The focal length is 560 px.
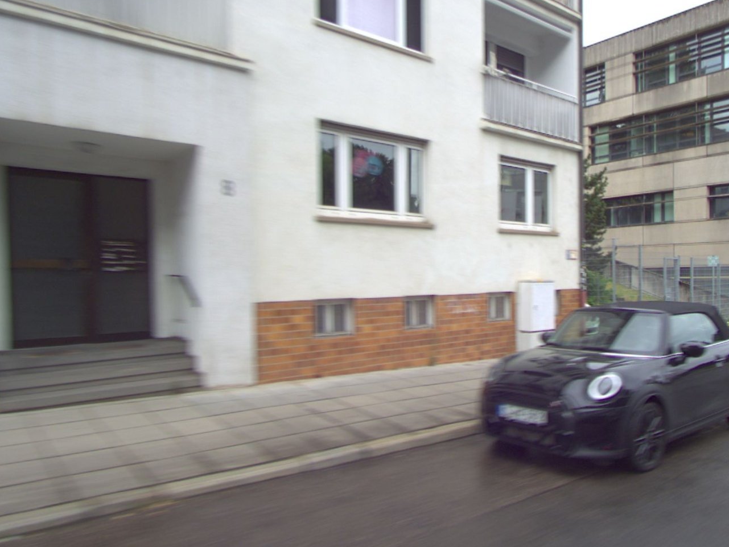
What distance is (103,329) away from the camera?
8.04 m

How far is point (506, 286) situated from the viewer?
10722 mm

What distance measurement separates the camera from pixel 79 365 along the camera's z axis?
6.98 m

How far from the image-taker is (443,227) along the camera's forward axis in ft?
32.0

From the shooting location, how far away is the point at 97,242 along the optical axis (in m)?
7.87

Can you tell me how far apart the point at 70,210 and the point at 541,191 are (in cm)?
944

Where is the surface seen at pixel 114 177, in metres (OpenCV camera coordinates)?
(-3.37, -1.25, 8.02)

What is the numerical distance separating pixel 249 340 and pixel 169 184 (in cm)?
247

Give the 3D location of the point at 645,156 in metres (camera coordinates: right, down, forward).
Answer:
(16.34, -6.55, 31.72)

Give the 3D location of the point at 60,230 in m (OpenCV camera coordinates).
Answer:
(-3.90, -0.53, 7.66)

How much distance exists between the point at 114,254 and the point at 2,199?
1.38 meters

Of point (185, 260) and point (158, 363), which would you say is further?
point (185, 260)

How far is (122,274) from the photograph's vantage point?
8.05m

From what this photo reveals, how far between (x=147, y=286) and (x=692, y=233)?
29.9 metres

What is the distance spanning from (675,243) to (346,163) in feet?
91.3

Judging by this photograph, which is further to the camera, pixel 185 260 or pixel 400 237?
pixel 400 237

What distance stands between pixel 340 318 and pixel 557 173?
5.79m

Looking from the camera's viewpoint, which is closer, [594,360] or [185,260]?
[594,360]

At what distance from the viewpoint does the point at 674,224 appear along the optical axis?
1193 inches

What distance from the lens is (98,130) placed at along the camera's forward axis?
6633 millimetres

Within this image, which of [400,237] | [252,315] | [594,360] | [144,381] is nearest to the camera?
[594,360]

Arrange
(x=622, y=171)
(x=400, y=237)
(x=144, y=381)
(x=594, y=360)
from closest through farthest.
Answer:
1. (x=594, y=360)
2. (x=144, y=381)
3. (x=400, y=237)
4. (x=622, y=171)

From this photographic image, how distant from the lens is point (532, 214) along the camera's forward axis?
43.0 feet
